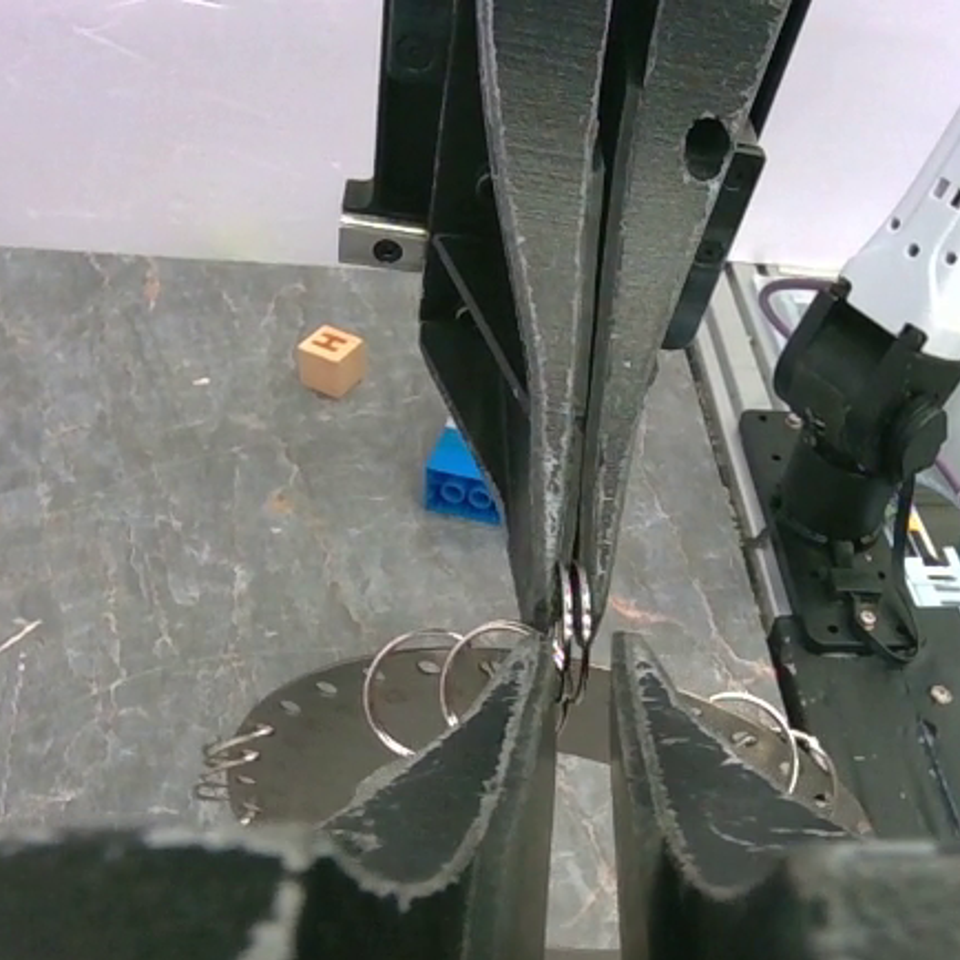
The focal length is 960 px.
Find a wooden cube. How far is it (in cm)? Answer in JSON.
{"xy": [332, 363], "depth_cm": 59.8}
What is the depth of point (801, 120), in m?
0.715
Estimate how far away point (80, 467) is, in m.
0.537
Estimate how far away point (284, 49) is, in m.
0.643
